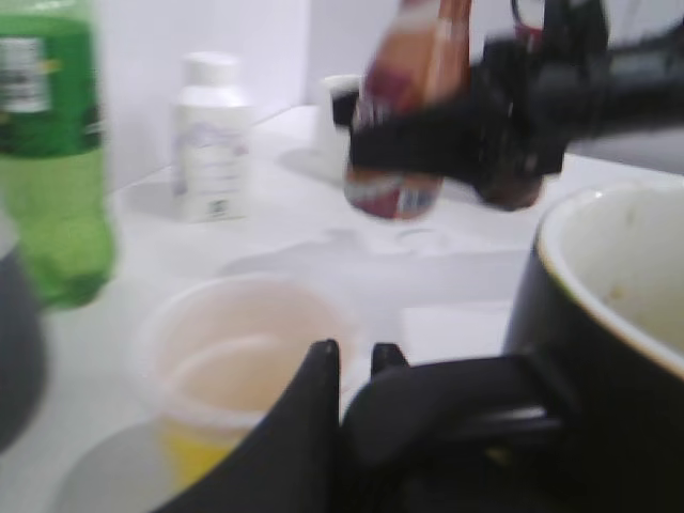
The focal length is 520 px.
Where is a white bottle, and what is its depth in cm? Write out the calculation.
Position in the image: (215, 109)
Opposite edges: (179, 137), (248, 137)
Span in the image = 248 − 179 = 69 px
Actual span ≈ 5.0 cm
Distance = focal length × actual span ÷ span in the image = 520 × 5.0 ÷ 69 = 37.7 cm
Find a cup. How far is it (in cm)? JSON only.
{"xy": [221, 352], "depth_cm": 19.6}
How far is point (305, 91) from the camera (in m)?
0.760
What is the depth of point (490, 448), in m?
0.067
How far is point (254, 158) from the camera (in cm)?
54.5
